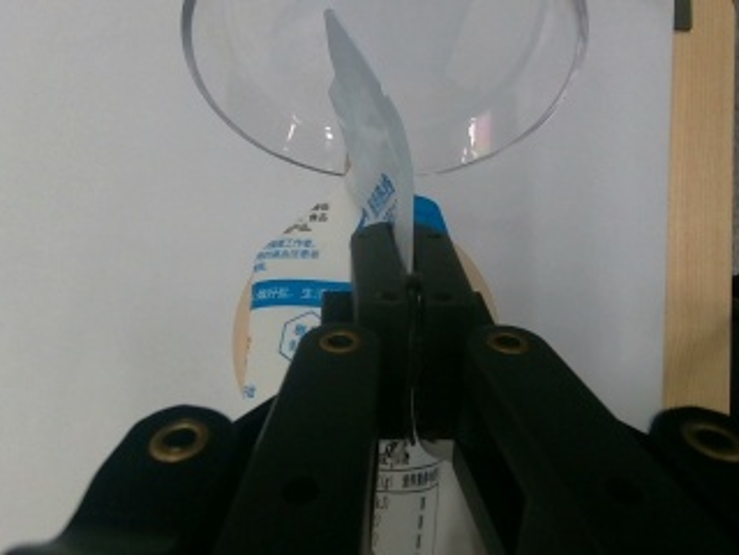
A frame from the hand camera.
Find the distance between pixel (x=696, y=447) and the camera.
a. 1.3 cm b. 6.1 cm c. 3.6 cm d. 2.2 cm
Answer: b
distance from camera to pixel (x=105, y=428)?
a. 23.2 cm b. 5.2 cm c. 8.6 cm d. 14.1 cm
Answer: a
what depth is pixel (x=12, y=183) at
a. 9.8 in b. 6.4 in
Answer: a
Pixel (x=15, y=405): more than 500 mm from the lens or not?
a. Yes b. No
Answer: b
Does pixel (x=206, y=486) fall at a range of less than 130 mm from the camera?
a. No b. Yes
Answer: b
